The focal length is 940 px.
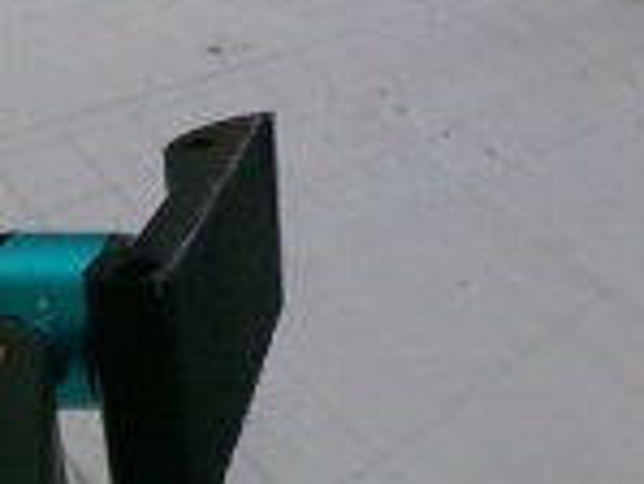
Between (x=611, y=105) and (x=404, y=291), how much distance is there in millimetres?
127

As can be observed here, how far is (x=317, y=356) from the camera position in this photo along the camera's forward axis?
205 millimetres

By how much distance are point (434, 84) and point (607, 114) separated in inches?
2.31

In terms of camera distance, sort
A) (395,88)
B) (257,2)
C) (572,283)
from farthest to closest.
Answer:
1. (257,2)
2. (395,88)
3. (572,283)

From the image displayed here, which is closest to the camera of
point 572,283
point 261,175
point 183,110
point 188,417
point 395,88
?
point 188,417

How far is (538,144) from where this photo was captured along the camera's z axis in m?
0.280

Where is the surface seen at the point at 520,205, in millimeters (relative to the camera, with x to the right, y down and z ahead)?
(55, -10, 256)

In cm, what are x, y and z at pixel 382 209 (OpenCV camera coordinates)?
(1.6, -0.9, 24.5)

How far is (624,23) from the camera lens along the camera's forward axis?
35.6 centimetres

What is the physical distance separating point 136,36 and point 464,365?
0.497 feet

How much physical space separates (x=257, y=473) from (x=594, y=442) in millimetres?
70

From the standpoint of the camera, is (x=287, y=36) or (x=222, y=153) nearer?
(x=222, y=153)

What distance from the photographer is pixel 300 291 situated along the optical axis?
219mm

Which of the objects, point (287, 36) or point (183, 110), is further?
point (287, 36)

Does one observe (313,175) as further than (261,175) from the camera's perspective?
Yes

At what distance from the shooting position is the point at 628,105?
1.007 ft

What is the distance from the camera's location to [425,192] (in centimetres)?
25.4

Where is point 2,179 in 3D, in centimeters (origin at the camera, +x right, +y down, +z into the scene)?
(-7.5, -1.6, 23.3)

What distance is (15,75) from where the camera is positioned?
267 millimetres

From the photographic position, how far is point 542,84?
1.010ft

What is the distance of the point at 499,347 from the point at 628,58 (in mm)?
167

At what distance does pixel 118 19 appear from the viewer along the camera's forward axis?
298mm

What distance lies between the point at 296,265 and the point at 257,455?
54 mm
